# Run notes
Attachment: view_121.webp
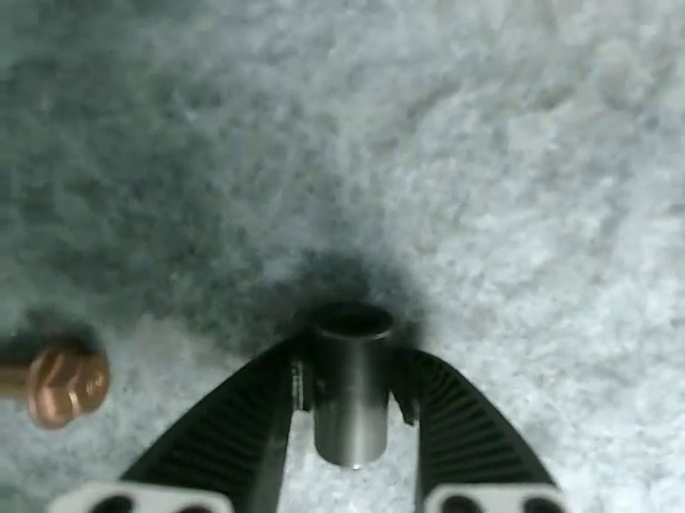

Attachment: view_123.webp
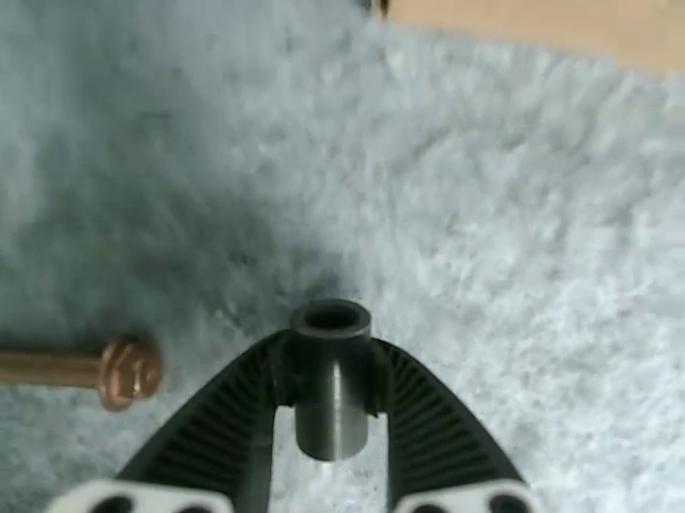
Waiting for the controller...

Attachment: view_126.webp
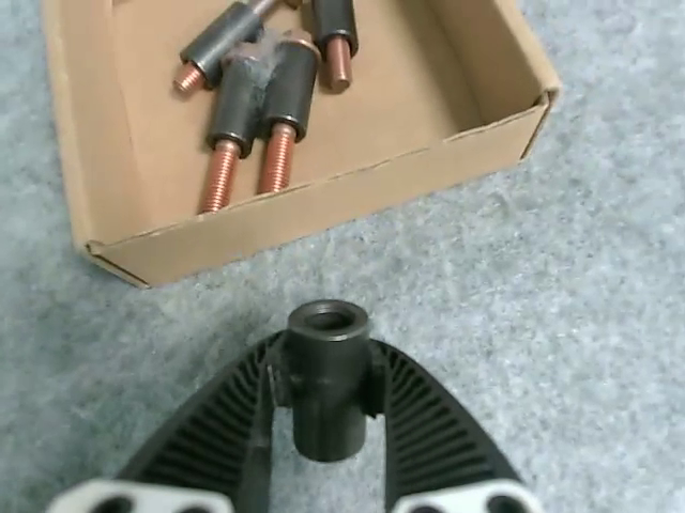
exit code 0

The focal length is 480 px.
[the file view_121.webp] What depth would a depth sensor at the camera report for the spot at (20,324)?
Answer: 10.9 centimeters
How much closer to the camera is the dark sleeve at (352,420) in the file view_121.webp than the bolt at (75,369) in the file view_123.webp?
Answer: 2.1 centimeters
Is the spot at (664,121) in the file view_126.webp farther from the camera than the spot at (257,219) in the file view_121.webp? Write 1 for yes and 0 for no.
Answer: 1
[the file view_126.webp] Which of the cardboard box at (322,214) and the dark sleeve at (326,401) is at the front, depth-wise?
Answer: the dark sleeve
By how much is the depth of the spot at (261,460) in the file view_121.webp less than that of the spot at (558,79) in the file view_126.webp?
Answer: 6.4 centimeters
